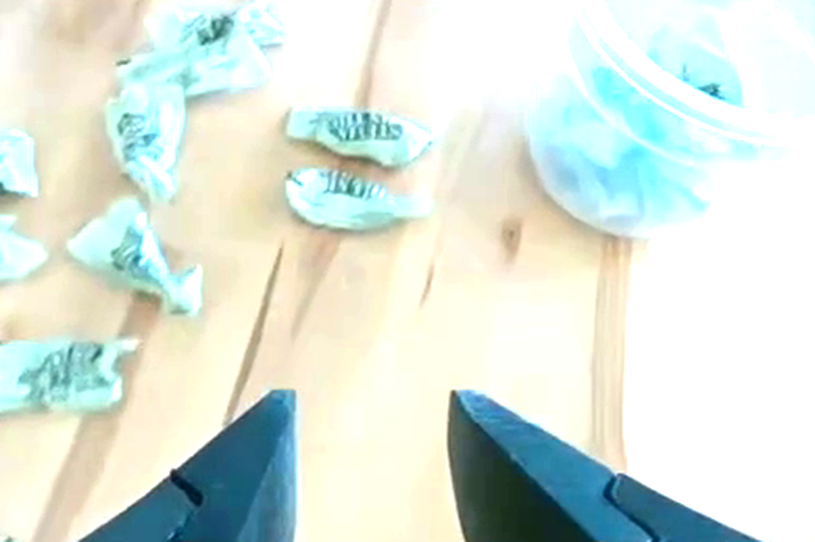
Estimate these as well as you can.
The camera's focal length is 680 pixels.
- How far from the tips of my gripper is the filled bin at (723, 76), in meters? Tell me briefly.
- About 0.206 m straight-line.
